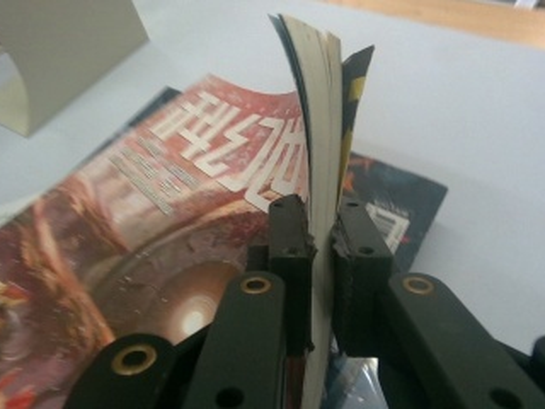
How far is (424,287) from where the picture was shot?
7.1 centimetres

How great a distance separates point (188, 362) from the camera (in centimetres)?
6.1

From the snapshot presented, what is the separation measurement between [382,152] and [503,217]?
0.077 metres

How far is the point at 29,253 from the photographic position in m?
0.185

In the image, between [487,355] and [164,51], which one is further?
[164,51]

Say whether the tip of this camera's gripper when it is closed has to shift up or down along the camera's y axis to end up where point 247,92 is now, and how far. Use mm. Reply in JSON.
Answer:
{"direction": "up", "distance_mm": 78}

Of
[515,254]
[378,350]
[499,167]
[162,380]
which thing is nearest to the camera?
[162,380]

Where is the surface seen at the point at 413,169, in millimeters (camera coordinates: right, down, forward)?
(85, -21, 220)

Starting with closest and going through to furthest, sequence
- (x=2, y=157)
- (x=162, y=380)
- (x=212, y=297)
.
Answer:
(x=162, y=380), (x=212, y=297), (x=2, y=157)

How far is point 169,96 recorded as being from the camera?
26.1 cm

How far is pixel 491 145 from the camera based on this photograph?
222mm

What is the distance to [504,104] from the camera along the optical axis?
24.0cm

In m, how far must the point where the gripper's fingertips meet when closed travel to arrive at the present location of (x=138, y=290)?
0.093

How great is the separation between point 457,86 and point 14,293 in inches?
11.51

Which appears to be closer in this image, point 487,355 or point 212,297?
point 487,355

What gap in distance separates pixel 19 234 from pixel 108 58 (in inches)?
6.87

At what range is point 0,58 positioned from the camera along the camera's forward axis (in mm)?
386

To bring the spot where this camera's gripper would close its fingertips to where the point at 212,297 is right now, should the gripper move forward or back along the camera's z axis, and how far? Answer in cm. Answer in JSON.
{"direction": "forward", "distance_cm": 4.0}

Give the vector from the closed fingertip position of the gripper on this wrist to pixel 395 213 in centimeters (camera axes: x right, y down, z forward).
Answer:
(4.7, -0.2, 6.2)

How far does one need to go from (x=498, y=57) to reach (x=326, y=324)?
10.91 inches

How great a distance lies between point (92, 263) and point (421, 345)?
0.162 m

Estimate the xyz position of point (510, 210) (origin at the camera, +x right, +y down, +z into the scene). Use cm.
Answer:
(12.7, 0.3, 19.4)

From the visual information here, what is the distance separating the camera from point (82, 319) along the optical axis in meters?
0.161

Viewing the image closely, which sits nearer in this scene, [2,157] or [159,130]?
[159,130]

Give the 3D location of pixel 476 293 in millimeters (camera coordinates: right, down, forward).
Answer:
(96, 42, 172)

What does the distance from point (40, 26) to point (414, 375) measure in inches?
11.98

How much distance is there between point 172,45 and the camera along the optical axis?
1.144 feet
